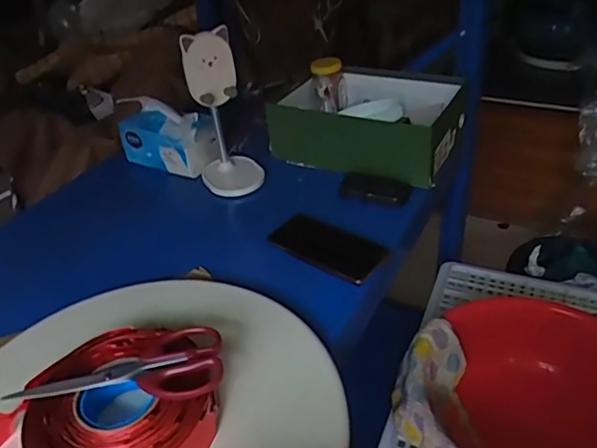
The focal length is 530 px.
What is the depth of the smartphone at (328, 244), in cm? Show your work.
Edge pixels: (278, 226), (375, 268)
Physical size across the view ≈ 14.5 cm
Size in pixels = √((375 - 278)² + (268 - 226)²) = 106 px
Depth = focal length × physical size / size in pixels = 530 × 14.5 / 106 = 72.5 cm
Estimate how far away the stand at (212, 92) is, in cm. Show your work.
Edge pixels: (196, 34), (238, 197)
Physical size across the view ≈ 26.9 cm
Size in pixels = √((238 - 196)² + (197 - 34)²) = 168 px
Depth = focal length × physical size / size in pixels = 530 × 26.9 / 168 = 84.9 cm
